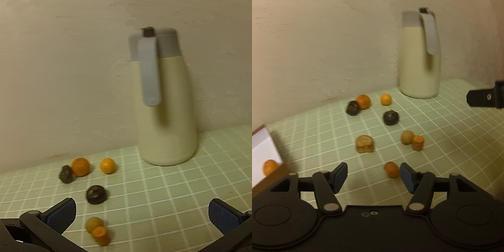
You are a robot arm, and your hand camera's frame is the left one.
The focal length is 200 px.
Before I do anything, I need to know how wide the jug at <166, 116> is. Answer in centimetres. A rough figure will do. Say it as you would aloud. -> eleven centimetres
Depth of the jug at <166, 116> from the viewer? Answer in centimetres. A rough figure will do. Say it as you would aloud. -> thirty-seven centimetres
